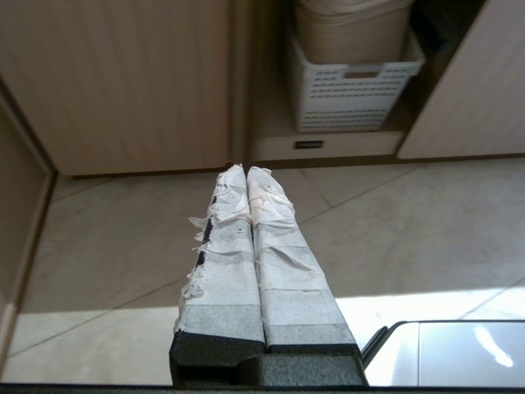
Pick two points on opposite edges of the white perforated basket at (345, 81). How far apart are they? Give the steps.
Actual span: about 26.4 cm
Edges: (289, 83), (408, 79)
Apparent span = sqrt((408 - 289)^2 + (83 - 79)^2) = 119 px
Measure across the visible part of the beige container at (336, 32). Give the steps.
Actual span: about 22.6 cm
Edges: (297, 32), (406, 32)
Apparent span = 406 - 297 = 109 px
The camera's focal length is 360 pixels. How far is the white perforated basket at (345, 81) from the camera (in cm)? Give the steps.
Depth = focal length * actual span / apparent span = 360 * 26.4 / 119 = 79.9 cm
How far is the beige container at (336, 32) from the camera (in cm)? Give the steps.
Depth = focal length * actual span / apparent span = 360 * 22.6 / 109 = 74.6 cm
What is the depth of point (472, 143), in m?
0.859
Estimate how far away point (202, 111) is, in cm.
73.5
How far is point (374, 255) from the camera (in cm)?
79.9
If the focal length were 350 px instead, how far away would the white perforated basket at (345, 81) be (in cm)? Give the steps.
Depth = focal length * actual span / apparent span = 350 * 26.4 / 119 = 77.6 cm
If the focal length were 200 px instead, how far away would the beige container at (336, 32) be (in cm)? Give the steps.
Depth = focal length * actual span / apparent span = 200 * 22.6 / 109 = 41.5 cm
